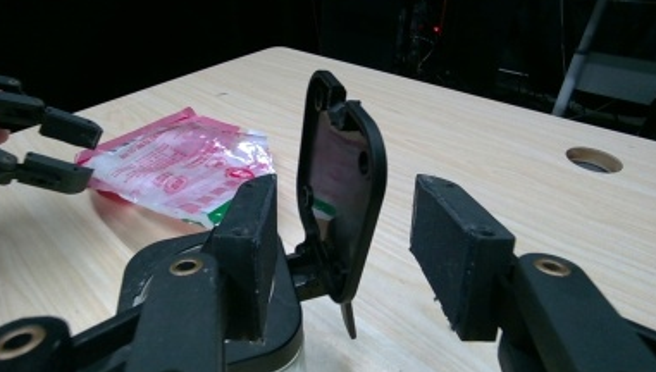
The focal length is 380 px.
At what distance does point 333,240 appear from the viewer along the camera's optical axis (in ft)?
0.48

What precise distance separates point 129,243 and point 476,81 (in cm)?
177.6

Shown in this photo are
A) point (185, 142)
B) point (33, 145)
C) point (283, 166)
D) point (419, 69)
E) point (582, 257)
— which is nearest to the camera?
point (582, 257)

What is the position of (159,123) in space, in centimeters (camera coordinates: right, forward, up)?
(-19.0, 41.3, 7.1)

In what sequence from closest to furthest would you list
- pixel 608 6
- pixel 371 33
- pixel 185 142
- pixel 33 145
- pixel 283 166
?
1. pixel 185 142
2. pixel 283 166
3. pixel 33 145
4. pixel 608 6
5. pixel 371 33

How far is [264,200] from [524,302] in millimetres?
56

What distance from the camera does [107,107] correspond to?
0.50 meters

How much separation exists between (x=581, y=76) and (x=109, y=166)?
5.311 feet

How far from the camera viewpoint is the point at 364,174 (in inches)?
4.42

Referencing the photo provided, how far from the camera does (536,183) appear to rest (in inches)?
14.14

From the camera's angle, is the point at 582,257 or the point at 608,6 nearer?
the point at 582,257

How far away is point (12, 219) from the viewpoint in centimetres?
31.7

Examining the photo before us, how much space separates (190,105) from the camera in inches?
19.63

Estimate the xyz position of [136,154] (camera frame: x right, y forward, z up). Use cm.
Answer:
(-17.8, 34.0, 3.0)

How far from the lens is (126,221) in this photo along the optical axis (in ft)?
1.03

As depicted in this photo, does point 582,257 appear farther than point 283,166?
No

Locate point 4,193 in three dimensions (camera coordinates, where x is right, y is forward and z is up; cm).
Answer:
(-31.2, 34.6, -0.7)

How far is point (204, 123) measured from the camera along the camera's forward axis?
0.43m

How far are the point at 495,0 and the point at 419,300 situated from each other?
1.81 m

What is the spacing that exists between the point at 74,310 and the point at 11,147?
29.0 cm

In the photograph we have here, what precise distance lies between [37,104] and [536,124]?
1.644ft

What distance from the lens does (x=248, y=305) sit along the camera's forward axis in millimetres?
75

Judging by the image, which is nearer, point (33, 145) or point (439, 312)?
point (439, 312)
